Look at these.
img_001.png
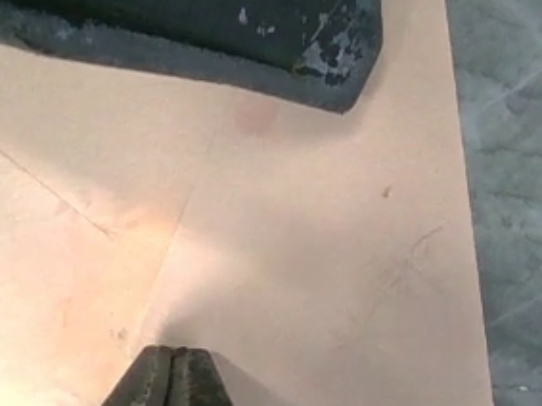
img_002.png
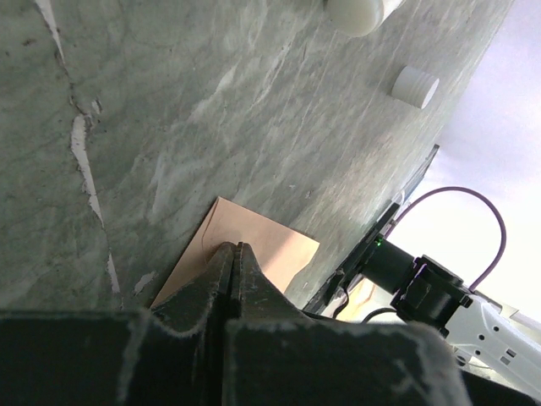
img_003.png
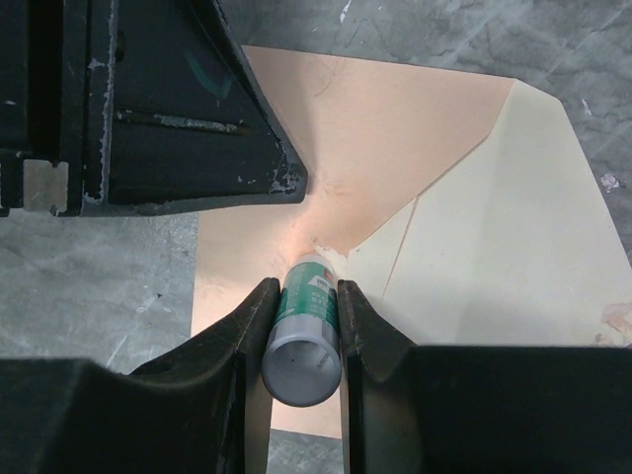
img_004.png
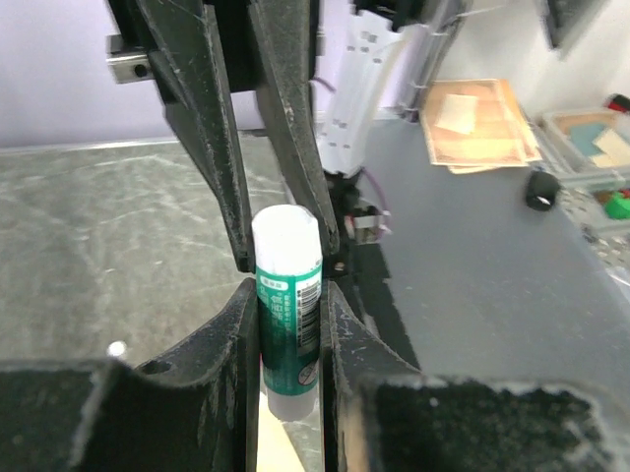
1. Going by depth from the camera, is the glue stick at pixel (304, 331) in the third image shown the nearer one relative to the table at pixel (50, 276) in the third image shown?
yes
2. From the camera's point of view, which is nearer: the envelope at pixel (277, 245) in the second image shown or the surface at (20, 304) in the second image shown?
surface at (20, 304) in the second image shown
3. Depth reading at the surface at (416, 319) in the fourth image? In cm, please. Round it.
62
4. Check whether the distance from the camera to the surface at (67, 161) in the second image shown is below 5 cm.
no
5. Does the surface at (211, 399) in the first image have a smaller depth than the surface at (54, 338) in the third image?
yes
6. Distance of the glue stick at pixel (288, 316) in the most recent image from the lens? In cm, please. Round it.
11
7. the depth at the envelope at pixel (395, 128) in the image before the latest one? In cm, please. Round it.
16
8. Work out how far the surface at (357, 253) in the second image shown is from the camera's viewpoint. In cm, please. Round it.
49
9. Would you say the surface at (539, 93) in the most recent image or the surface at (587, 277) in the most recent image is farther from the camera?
surface at (539, 93) in the most recent image
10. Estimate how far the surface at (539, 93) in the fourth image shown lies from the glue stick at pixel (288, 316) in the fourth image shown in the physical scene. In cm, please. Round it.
146
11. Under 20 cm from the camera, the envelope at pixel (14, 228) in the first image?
yes
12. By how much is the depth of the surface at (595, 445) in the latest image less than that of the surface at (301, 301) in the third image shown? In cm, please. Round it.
9
